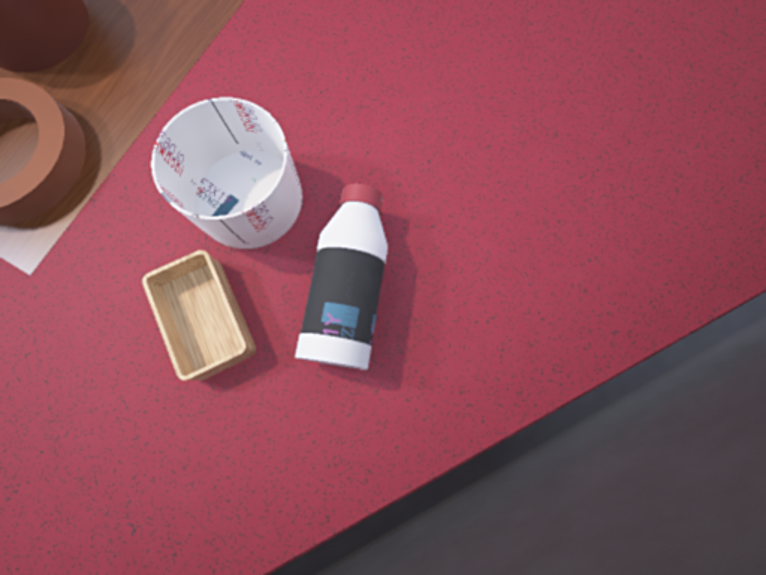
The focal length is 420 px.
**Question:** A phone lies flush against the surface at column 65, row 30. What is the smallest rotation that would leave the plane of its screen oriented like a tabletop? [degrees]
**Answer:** Around 88°.

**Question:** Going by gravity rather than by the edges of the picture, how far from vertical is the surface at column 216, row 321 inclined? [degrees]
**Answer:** Around 90°.

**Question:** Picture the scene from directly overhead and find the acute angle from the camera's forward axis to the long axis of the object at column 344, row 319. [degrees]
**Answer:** Around 9°.

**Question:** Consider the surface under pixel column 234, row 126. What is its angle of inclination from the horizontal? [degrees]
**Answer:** Around 89°.

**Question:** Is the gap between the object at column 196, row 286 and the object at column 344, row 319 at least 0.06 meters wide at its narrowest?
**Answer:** No.

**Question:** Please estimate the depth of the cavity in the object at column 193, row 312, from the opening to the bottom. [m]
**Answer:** Around 0.02 meters.

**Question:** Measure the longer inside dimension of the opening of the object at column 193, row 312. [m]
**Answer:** Around 0.08 meters.

